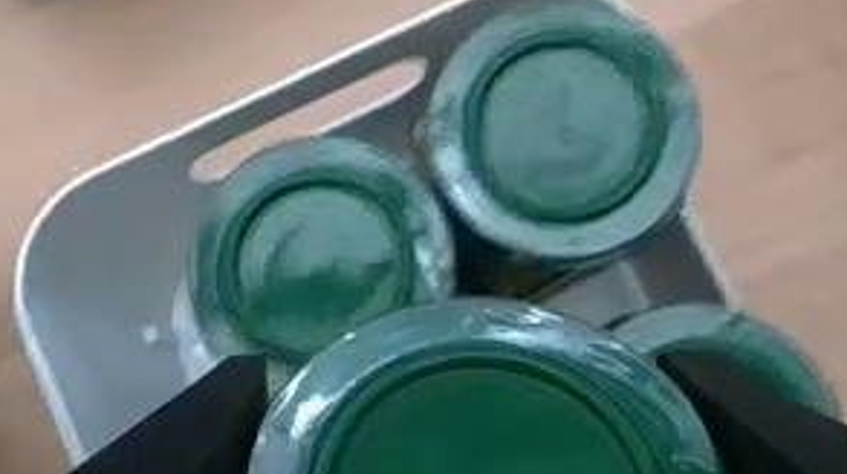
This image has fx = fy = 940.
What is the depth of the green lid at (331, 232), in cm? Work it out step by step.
Physical span ~ 4.2 cm
Opposite edges: (192, 297), (426, 189)
Span in pixels = sqrt((426 - 192)**2 + (297 - 189)**2) = 258 px
Depth = focal length * physical span / span in pixels = 940 * 4.2 / 258 = 15.3 cm
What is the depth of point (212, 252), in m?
0.155
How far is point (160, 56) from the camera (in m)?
0.279
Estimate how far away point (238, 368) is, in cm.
9.7
